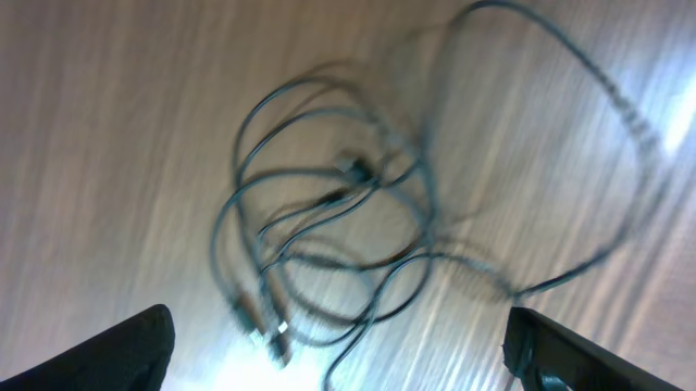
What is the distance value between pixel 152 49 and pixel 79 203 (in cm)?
16.1

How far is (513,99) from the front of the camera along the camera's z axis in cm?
25.8

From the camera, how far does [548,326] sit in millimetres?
79

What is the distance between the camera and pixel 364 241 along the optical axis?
289 millimetres

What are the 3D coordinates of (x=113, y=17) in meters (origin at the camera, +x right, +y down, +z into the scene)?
(-0.199, -0.152, 0.300)

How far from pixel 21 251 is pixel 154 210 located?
159 mm

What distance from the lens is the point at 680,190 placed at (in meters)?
0.247

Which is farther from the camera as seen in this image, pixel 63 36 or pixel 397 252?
pixel 63 36

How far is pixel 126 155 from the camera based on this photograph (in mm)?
315

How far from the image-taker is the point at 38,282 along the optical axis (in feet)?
1.142

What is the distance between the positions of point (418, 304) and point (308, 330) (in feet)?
0.321

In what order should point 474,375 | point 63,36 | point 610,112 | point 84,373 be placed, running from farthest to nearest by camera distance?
point 63,36 → point 474,375 → point 610,112 → point 84,373

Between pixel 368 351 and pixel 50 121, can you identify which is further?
pixel 50 121

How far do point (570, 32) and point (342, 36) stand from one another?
0.163m

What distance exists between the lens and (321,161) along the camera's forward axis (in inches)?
11.27

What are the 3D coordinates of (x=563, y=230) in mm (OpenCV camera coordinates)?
(165, 27, 263)

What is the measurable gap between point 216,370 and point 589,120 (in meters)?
0.375

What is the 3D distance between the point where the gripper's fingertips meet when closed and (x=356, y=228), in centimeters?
19.4

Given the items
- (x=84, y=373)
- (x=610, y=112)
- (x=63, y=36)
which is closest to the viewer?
(x=84, y=373)

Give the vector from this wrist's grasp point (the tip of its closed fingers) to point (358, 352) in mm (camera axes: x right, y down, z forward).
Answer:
(12, 101, 207)

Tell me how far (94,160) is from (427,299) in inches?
12.66

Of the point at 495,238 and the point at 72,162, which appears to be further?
the point at 72,162

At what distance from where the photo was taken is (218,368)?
326mm

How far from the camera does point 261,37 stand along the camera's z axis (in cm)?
28.2

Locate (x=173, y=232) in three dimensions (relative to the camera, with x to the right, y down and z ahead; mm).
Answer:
(-154, 35, 316)

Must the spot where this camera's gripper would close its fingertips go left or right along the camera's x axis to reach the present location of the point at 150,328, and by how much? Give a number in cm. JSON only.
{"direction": "left", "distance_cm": 4.6}

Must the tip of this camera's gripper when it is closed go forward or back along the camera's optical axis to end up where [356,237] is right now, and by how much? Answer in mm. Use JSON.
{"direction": "forward", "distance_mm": 194}
